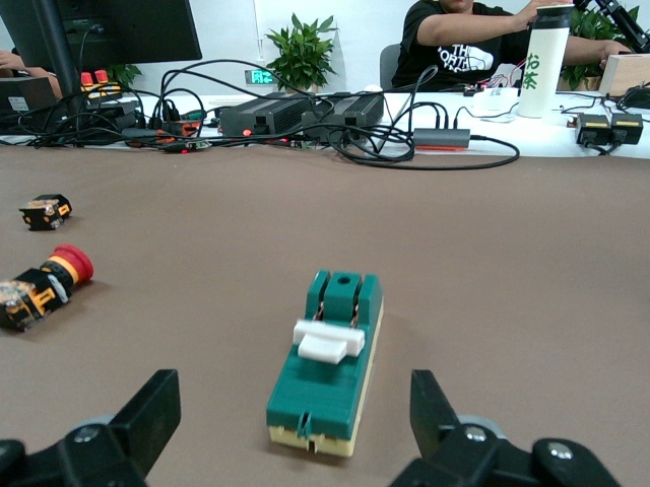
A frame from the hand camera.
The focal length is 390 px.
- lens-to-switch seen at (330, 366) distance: 8.4 in
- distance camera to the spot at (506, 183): 20.3 in
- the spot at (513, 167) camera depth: 22.3 in
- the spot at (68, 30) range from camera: 33.9 in
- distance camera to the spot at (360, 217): 17.6 in
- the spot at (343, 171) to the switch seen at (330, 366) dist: 16.2 in
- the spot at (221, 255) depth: 15.3 in
